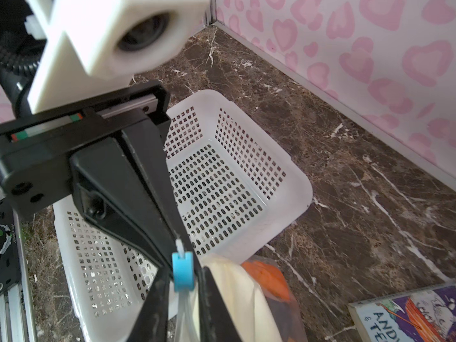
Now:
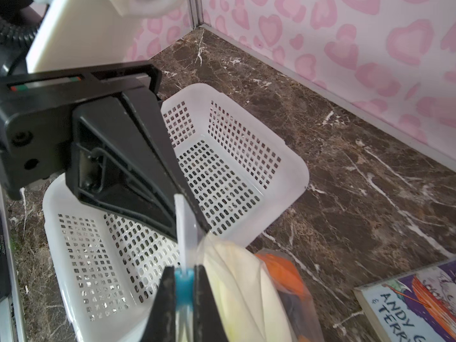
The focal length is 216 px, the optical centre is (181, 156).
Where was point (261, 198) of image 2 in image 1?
[264, 208]
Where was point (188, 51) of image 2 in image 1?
[199, 51]
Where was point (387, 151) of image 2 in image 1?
[394, 169]
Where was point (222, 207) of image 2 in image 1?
[225, 214]
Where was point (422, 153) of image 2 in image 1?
[429, 174]
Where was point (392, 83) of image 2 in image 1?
[405, 101]
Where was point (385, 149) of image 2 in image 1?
[392, 167]
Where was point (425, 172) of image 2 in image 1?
[430, 193]
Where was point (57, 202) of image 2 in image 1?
[66, 203]
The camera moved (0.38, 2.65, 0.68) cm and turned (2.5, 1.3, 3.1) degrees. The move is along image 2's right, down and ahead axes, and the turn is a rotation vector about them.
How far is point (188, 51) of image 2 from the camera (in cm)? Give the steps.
Same point in image 1: (199, 51)
Lens distortion: small, but non-square pixels can throw off triangulation
Estimated depth ≈ 64.2 cm
